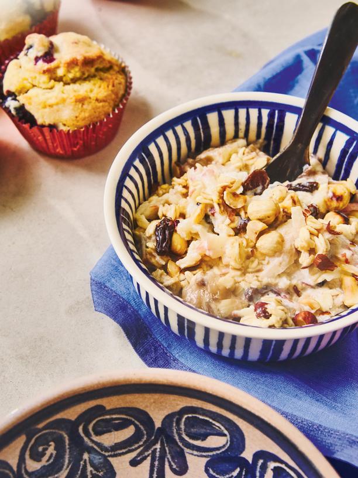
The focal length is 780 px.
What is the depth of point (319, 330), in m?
0.349
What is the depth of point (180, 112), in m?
0.424
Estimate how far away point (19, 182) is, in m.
0.506
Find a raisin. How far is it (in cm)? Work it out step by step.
Pixel: (164, 235)
Endpoints: (161, 255), (167, 217)
Apparent span = √((167 - 161)² + (255 - 217)²) = 38 px
Actual span ≈ 1.9 cm
Distance from the camera = focal length · actual span / apparent span = 780 · 1.9 / 38 = 39.0 cm
